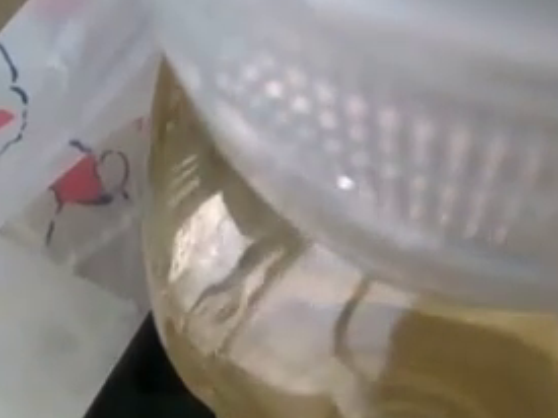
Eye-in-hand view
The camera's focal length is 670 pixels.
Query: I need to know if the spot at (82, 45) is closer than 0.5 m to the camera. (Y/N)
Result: Y.
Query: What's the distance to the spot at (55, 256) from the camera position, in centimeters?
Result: 41.1 cm.
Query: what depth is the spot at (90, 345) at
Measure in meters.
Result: 0.380 m.
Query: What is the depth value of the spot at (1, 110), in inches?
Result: 11.4 in.
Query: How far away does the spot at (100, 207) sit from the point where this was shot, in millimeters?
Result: 421 mm.
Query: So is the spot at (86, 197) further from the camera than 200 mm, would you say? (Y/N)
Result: Y.
